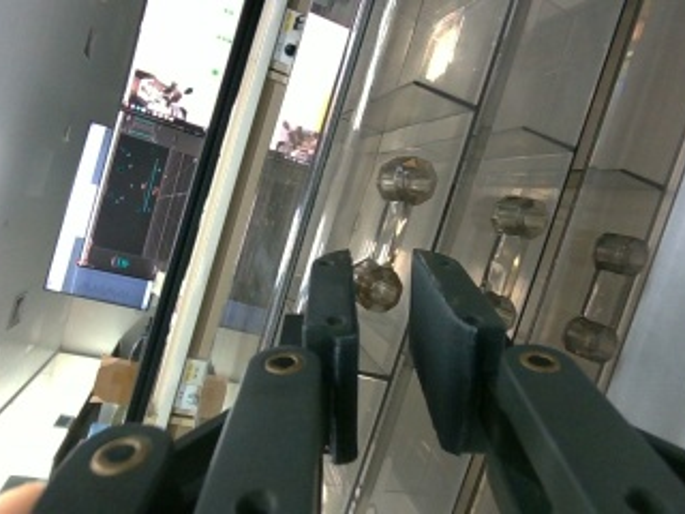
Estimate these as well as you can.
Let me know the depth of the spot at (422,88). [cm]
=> Roughly 9.7 cm.
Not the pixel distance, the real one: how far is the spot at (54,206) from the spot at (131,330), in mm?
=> The distance is about 954 mm.
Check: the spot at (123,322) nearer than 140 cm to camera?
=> Nope.
